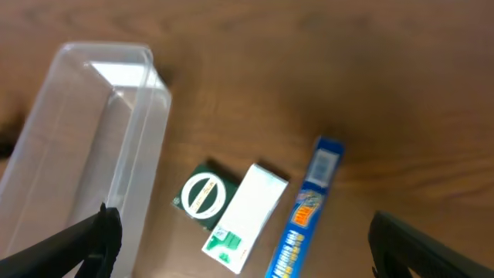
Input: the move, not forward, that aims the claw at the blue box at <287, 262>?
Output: 1.4in right and 4.4in down should do it.
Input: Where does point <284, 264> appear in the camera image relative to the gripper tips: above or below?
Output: In the camera image, point <284, 264> is below the gripper tips.
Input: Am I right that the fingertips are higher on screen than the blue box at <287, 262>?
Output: Yes.
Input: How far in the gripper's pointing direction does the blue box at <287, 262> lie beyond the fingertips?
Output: 3.0in forward.
